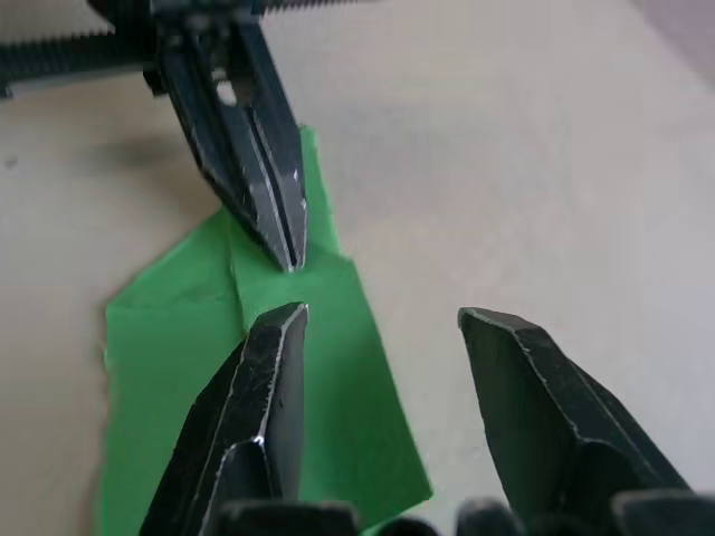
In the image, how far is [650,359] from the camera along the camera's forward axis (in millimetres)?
148

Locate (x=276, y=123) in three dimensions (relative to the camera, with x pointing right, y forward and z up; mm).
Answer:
(-25, 133, 43)

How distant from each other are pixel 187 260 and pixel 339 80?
0.10 m

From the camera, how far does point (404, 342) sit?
13.5 cm

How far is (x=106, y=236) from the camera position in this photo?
0.438 ft

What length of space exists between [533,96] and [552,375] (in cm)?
16.1

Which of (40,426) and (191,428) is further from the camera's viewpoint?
(40,426)

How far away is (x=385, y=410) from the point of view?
4.68 inches

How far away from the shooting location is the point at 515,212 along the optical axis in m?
0.17

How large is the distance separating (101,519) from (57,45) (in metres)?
0.12

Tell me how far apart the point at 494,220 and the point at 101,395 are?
0.14m

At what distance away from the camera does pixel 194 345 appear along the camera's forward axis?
0.13 metres

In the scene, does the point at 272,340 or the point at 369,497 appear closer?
the point at 272,340

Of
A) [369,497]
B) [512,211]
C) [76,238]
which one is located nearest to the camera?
[369,497]

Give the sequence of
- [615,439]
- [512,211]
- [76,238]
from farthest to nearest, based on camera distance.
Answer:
[512,211]
[76,238]
[615,439]

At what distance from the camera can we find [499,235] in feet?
0.55

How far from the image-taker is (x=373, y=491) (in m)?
0.10

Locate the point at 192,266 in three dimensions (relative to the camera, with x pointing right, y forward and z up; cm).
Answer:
(-5.2, 13.7, 0.0)

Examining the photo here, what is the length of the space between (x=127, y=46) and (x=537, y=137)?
15.1 cm

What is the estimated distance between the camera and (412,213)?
16.5cm

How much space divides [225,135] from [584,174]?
13.7 cm

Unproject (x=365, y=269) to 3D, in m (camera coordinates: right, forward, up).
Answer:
(0.003, 0.148, -0.002)

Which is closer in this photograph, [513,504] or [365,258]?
[513,504]
